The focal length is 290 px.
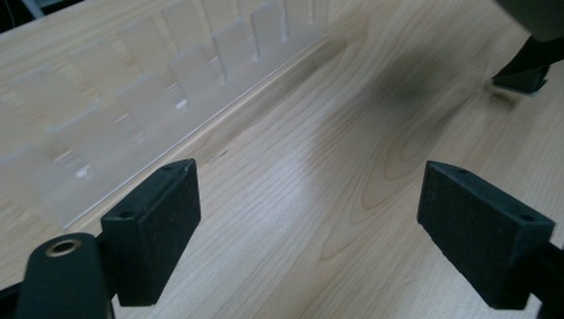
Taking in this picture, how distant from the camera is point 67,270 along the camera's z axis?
52 millimetres

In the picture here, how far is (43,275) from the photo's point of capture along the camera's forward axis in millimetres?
51

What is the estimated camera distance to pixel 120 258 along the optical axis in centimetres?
6.5

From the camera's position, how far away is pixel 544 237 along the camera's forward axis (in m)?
0.063

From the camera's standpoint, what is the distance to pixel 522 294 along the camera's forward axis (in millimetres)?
67

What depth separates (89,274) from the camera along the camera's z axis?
0.051 metres
